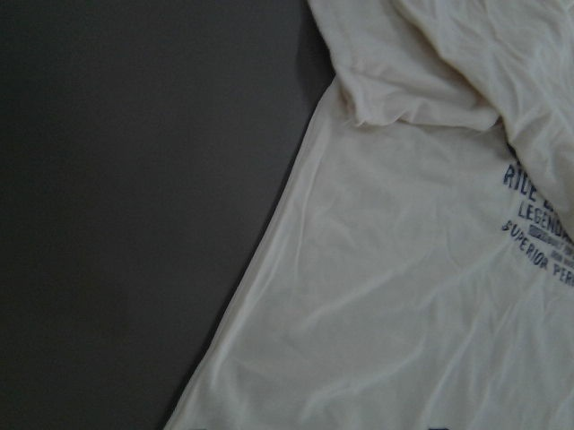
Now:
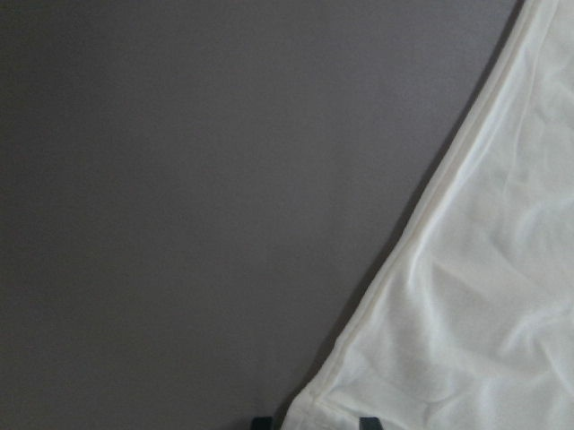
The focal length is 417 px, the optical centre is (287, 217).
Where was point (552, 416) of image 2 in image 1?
out of view
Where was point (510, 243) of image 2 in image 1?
[298, 340]
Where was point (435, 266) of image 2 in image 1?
[239, 367]
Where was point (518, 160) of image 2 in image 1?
[299, 279]
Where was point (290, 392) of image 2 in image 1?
out of view
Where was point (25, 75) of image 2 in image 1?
out of view
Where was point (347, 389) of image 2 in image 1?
out of view
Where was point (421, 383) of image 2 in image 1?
out of view
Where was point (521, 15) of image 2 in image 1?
[293, 174]
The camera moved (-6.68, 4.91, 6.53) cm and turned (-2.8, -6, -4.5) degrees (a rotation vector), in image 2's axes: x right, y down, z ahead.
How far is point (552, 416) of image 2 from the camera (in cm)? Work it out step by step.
In image 1: out of view, so can't triangulate
Depth ~ 17.9 cm
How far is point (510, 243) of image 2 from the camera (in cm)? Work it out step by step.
In image 1: (298, 340)
Lens distortion: small
Corrected for the turn = (298, 340) rotated by (2.8, 6, 4.5) degrees = (333, 321)
Disparity in x = 333 - 510 = -177 px
Pixels from centre = 333 - 287 = 46 px
Depth = (focal length * move right - pixels from centre * move ahead) / disparity = (417 * (-6.68) - 46 * 6.53) / (-177) = (-2785.56 - 300.38) / (-177) = -3085.94 / (-177) = 17.4 cm
